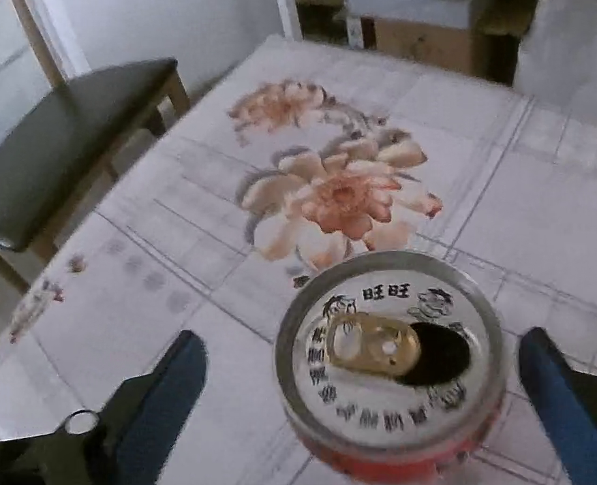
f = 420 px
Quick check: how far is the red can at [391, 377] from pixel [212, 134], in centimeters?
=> Around 28.8cm.
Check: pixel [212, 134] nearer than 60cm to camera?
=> Yes.
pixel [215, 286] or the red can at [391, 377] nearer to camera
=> The red can at [391, 377].
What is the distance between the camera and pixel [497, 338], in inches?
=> Around 3.7in.
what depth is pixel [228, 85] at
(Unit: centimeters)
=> Around 39.2cm.
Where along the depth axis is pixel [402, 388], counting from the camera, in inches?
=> Around 3.6in.
